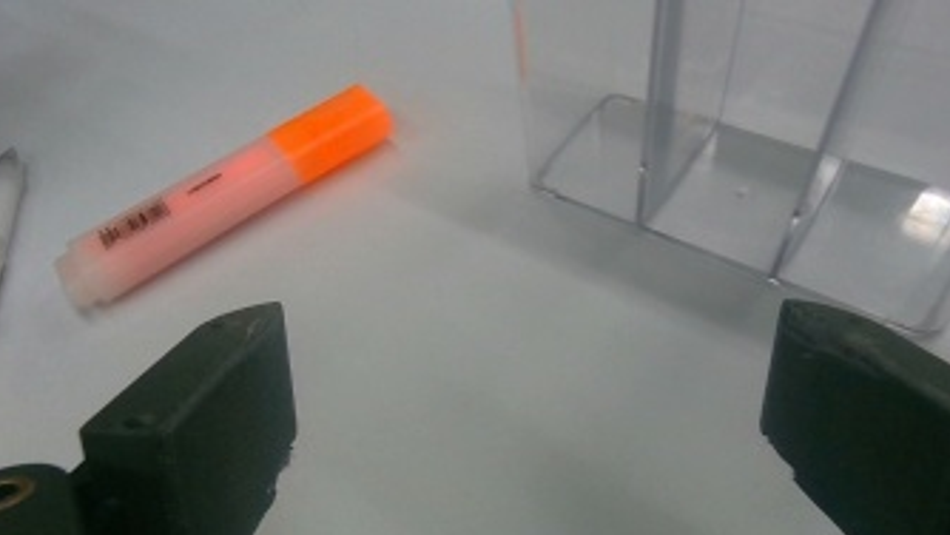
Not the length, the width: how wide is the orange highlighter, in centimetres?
~2.0 centimetres.
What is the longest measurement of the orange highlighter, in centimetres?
~12.0 centimetres.
